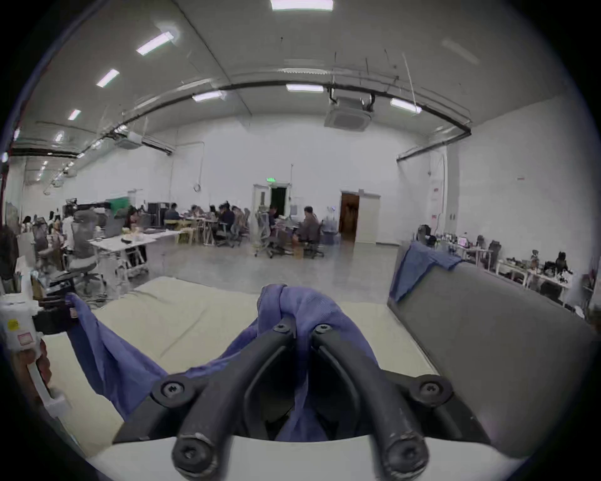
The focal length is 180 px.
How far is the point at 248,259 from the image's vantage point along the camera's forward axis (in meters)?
3.888

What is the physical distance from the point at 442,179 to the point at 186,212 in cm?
1006.0

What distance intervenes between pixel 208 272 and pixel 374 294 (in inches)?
112.53

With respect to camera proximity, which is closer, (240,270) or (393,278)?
(393,278)

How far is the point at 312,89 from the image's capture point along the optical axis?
441.8cm

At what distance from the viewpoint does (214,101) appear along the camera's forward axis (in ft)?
16.388

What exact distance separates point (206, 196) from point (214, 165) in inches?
55.73

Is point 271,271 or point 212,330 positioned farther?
point 271,271

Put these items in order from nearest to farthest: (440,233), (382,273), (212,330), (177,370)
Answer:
(177,370), (212,330), (382,273), (440,233)

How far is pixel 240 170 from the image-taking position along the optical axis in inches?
269.79

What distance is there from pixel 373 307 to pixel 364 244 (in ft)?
20.761

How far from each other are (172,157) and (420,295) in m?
10.245

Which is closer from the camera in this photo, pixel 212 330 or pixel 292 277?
pixel 212 330

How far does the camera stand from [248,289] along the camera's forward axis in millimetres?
2474

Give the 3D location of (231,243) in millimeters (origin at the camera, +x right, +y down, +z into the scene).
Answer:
(-1994, 71, 4881)

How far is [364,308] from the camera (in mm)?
1197

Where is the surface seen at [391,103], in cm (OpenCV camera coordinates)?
(314.5, -474.6, 439.1)

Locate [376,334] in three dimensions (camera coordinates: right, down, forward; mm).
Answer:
(438, 541, 878)

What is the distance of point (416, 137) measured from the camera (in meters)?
6.247

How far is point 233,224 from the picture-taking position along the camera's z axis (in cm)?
467.3

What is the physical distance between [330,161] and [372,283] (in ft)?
17.760

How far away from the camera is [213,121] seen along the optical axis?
6453mm

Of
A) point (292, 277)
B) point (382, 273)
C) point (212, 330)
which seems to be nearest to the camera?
point (212, 330)
